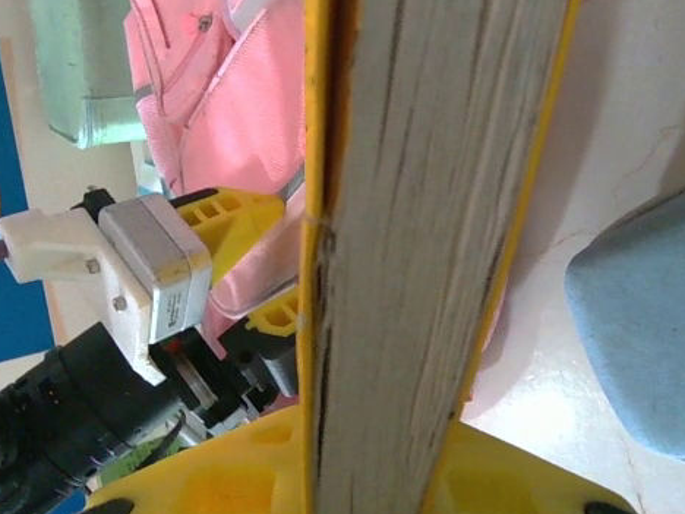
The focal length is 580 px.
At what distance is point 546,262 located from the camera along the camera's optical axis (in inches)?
9.45

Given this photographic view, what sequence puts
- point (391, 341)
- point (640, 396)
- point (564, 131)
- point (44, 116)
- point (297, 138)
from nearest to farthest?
point (391, 341)
point (640, 396)
point (564, 131)
point (297, 138)
point (44, 116)

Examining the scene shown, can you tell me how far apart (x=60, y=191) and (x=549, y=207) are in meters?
0.709

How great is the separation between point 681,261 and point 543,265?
0.084 m

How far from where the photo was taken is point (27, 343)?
75.6cm

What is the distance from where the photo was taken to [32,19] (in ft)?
2.216

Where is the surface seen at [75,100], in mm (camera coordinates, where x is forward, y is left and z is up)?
(558, 262, 154)

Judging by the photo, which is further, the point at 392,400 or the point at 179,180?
the point at 179,180

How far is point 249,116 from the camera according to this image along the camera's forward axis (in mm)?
336

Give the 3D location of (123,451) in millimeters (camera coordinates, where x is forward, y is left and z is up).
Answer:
(258, 97, -86)

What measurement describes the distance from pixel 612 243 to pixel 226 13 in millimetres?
277

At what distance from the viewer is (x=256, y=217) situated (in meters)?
0.299

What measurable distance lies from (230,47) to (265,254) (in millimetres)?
150

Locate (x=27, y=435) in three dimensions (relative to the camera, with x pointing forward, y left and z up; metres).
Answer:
(0.236, 0.128, -0.072)

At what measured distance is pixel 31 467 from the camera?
9.30 inches

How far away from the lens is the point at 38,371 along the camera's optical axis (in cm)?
25.4

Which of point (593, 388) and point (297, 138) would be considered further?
point (297, 138)

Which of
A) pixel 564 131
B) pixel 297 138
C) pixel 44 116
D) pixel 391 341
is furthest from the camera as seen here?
pixel 44 116

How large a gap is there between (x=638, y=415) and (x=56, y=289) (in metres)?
0.758

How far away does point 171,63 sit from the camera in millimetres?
440

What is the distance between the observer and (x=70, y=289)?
0.781 metres

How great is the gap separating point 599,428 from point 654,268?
0.320 feet
